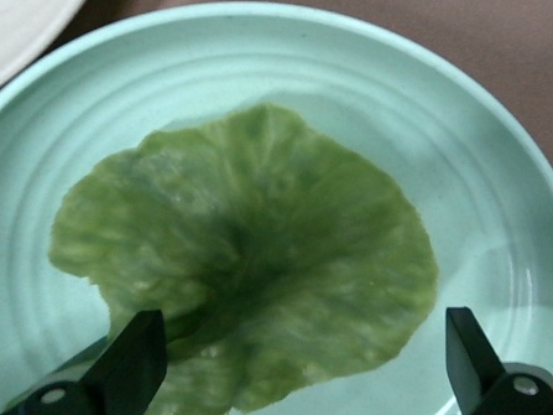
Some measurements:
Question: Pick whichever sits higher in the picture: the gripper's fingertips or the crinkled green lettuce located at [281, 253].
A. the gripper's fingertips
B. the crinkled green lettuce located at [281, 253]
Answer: B.

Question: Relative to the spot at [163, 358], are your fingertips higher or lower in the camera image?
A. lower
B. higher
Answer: B.

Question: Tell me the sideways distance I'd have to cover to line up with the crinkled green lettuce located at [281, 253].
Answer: Left 7 millimetres

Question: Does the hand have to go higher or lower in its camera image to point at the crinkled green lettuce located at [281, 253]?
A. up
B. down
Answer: A.

